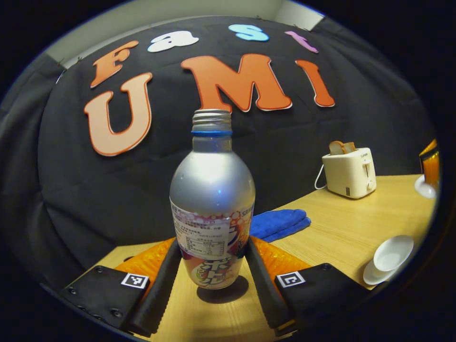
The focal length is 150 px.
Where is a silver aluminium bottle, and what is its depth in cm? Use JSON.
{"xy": [212, 190], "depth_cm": 8.2}
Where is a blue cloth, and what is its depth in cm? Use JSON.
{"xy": [278, 223], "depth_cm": 29.6}
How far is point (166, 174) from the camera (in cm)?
41.7
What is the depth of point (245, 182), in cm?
9.0
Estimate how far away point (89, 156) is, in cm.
38.9
